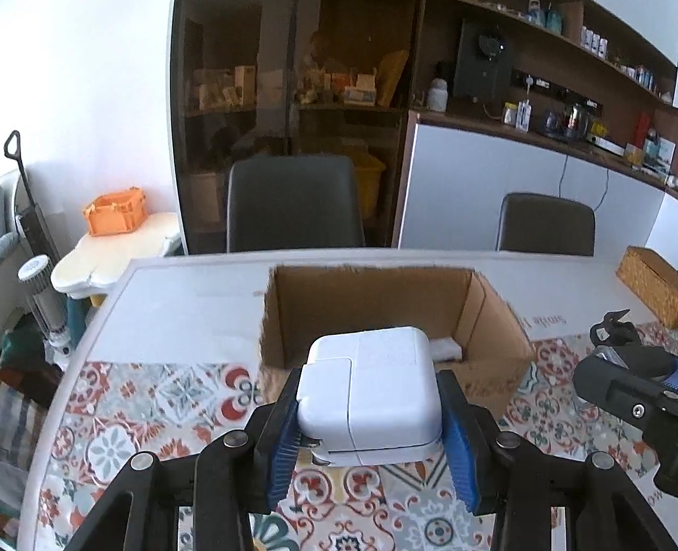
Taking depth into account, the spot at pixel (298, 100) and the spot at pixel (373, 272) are 92.5 cm apart.
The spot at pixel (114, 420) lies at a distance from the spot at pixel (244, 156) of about 101.9 cm.
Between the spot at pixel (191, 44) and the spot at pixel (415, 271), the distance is 112.6 cm.
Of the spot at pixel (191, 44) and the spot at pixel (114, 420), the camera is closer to the spot at pixel (114, 420).
